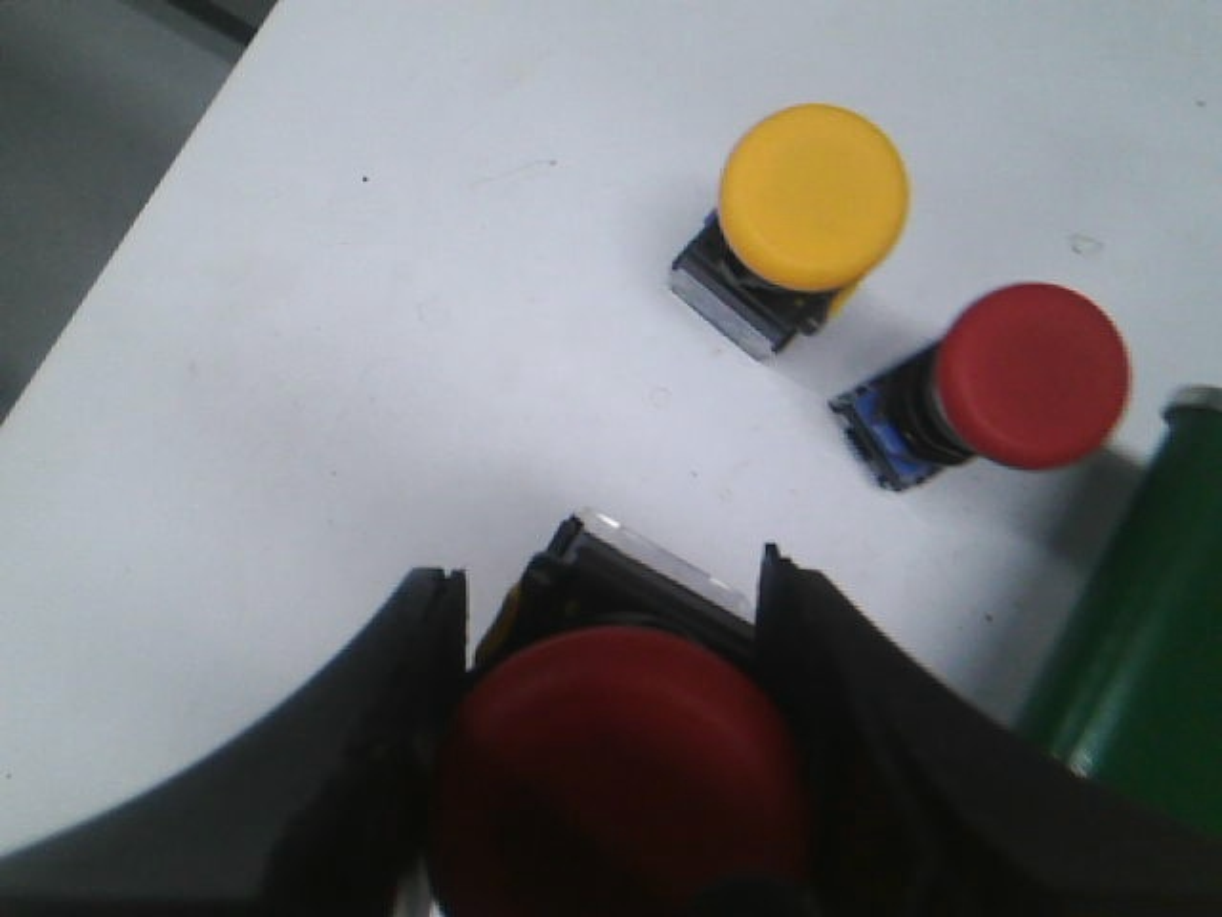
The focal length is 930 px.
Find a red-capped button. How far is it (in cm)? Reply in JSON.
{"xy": [1033, 363], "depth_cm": 18.2}
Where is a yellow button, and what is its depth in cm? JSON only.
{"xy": [812, 209], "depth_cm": 18.3}
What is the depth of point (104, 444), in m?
0.247
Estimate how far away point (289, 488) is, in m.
0.247
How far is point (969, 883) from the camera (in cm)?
6.7
